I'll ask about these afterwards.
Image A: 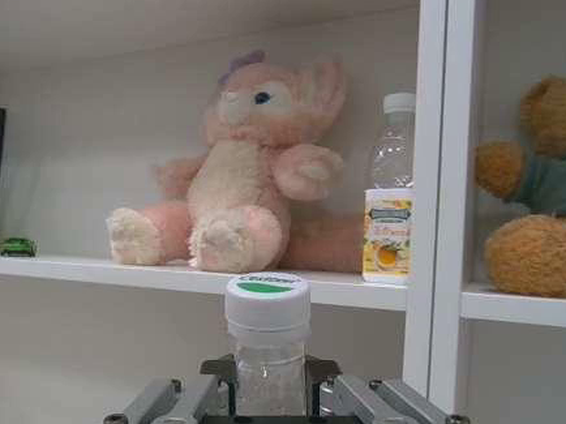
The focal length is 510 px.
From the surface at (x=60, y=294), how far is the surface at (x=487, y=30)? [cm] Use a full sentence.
The actual distance between the surface at (x=60, y=294) and the surface at (x=487, y=30) is close to 73.4 centimetres.
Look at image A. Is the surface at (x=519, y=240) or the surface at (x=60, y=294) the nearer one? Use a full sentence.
In the depth comparison of the surface at (x=519, y=240) and the surface at (x=60, y=294), the closer one is the surface at (x=519, y=240).
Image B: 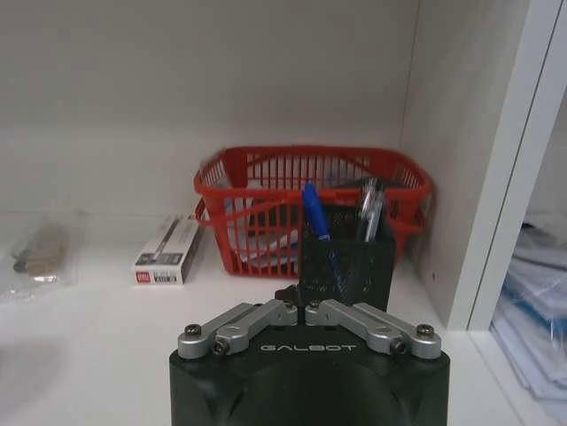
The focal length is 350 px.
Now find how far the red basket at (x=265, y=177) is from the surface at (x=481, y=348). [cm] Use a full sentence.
The surface at (x=481, y=348) and the red basket at (x=265, y=177) are 33.6 centimetres apart.
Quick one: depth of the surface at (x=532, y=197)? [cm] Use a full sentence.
In this image, the depth of the surface at (x=532, y=197) is roughly 50.5 centimetres.
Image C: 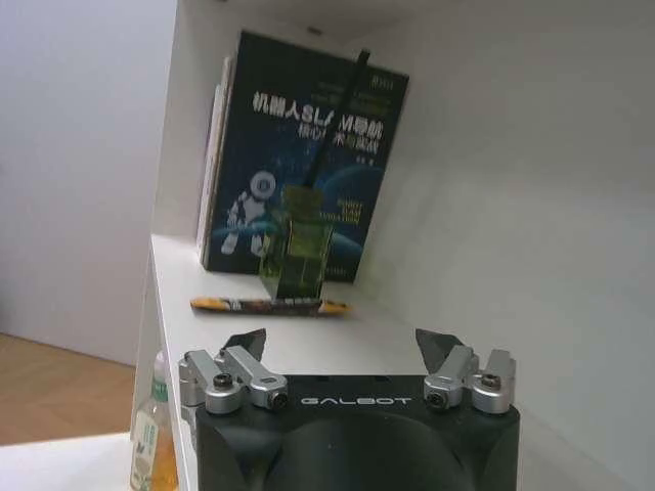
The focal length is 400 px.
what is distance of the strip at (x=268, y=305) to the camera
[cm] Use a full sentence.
From the lens, the strip at (x=268, y=305) is about 37.0 centimetres away.
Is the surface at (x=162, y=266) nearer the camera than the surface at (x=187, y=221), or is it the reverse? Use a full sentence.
Between the surface at (x=162, y=266) and the surface at (x=187, y=221), the one that comes first in depth is the surface at (x=162, y=266).
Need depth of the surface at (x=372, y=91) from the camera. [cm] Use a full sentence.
The camera depth at the surface at (x=372, y=91) is 44.2 centimetres.
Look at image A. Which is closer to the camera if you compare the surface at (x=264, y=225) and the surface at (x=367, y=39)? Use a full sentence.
Looking at the surface at (x=264, y=225) and the surface at (x=367, y=39), what sits nearer the lens is the surface at (x=264, y=225).
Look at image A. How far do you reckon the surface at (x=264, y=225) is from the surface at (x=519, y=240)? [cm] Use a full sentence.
As the crow flies, the surface at (x=264, y=225) to the surface at (x=519, y=240) is 22.8 centimetres.
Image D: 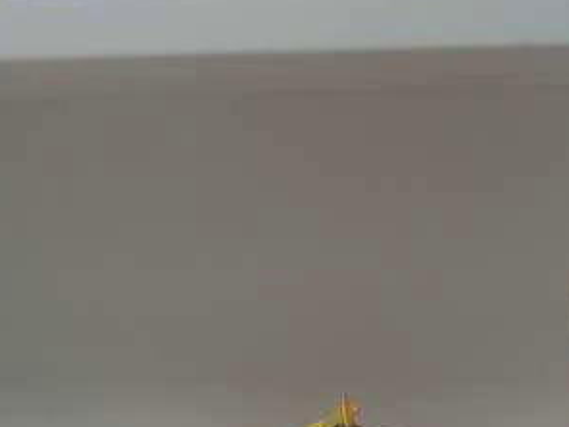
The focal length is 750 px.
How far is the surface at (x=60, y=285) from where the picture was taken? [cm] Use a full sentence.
The camera depth at the surface at (x=60, y=285) is 47.6 centimetres.
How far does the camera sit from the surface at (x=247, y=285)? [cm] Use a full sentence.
The camera depth at the surface at (x=247, y=285) is 46.9 centimetres.
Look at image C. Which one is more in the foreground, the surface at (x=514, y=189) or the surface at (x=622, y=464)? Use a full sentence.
Checking the surface at (x=514, y=189) against the surface at (x=622, y=464), the one with less depth is the surface at (x=622, y=464).
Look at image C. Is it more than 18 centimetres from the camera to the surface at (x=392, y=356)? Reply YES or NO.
YES.
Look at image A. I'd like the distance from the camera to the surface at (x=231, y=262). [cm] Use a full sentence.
The distance from the camera to the surface at (x=231, y=262) comes out to 47.4 centimetres.
